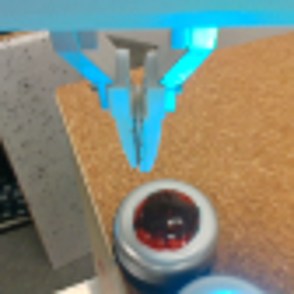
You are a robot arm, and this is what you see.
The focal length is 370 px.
Looking at the picture, what's the actual width of the red led light at pixel (162,225) (cm)? Tell me briefly. Best guess: 3.7 centimeters.
how far away is the red led light at pixel (162,225) from the camera in this shot
(in cm) Tell me briefly. Roughly 22.4 centimeters from the viewpoint.
